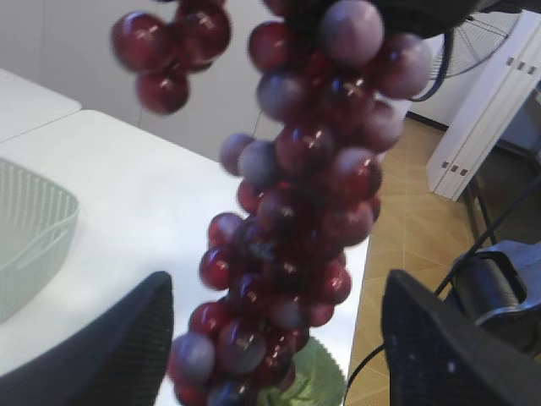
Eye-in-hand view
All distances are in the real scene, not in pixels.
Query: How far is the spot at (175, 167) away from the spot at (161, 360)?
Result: About 0.641 meters, straight-line.
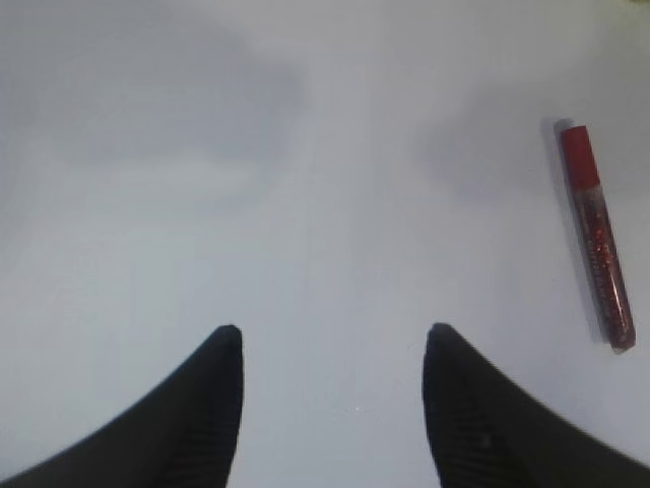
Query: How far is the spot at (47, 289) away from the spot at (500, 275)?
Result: About 0.244 meters, straight-line.
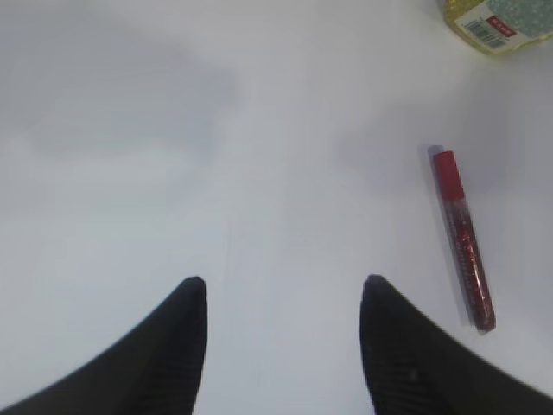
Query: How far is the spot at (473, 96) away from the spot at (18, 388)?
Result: About 0.348 meters, straight-line.
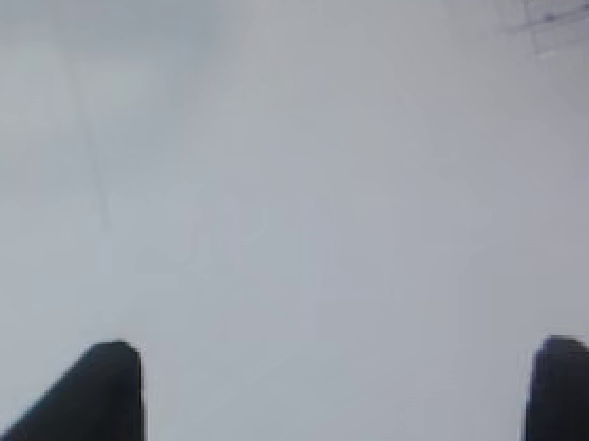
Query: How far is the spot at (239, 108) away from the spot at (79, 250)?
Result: About 0.057 meters, straight-line.
